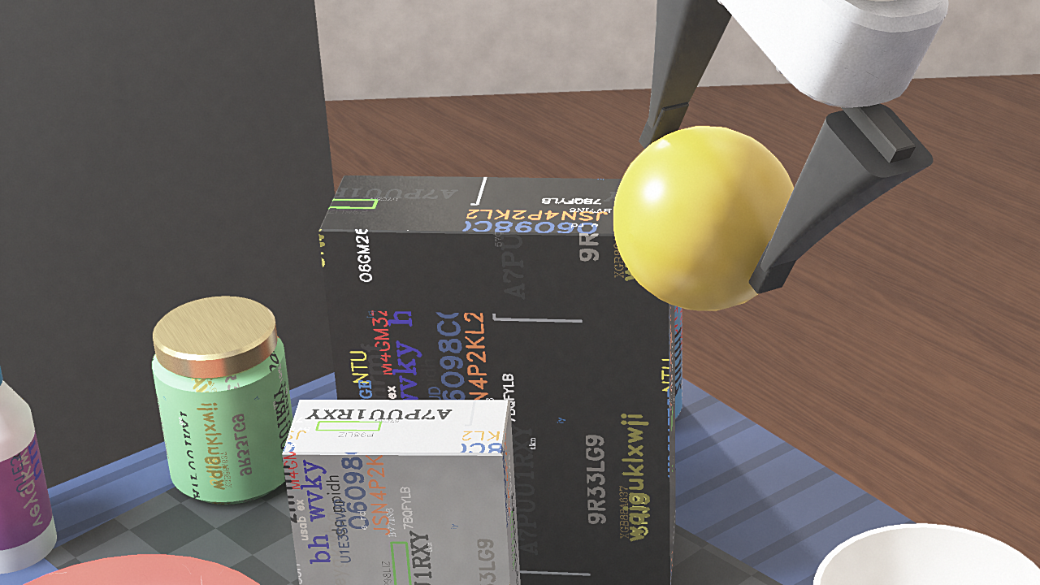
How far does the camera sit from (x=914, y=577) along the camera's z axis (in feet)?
2.988

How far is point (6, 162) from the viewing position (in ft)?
4.142

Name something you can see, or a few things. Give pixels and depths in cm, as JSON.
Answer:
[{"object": "ball", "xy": [699, 215], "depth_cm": 63.8}, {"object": "box", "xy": [525, 338], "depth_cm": 87.1}]

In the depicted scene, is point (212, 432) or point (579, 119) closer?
point (212, 432)

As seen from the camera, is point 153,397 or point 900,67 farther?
point 153,397

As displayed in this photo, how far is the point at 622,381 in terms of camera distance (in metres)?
0.876

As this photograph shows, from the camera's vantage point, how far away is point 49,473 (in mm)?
1380

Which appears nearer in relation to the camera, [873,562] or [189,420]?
[873,562]

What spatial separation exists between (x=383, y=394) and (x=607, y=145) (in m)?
2.706

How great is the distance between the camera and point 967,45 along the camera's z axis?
374.6 cm

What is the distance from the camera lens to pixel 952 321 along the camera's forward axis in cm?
295.1

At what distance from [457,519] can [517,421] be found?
0.526 feet

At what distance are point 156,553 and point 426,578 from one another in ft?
0.910

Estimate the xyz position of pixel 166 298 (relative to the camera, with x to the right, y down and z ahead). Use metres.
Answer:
(-0.264, 0.005, 1.383)

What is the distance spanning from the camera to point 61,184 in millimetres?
1294

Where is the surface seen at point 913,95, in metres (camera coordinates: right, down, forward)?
(0.787, -0.394, 3.711)

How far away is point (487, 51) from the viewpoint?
148.10 inches

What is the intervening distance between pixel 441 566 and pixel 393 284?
16.3cm
